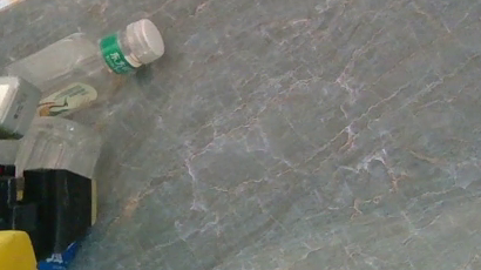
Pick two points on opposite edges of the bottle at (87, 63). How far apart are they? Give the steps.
Physical size ≈ 7.1 cm
Opposite edges: (74, 34), (104, 98)
Apparent size = √((104 - 74)² + (98 - 34)²) = 71 px
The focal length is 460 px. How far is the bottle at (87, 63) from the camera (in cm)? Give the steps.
Distance from the camera = focal length · physical size / apparent size = 460 · 7.1 / 71 = 46.0 cm
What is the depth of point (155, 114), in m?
0.432
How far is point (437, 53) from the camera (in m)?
0.356
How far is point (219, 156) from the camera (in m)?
0.382
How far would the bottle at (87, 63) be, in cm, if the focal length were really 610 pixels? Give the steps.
Distance from the camera = focal length · physical size / apparent size = 610 · 7.1 / 71 = 61.0 cm
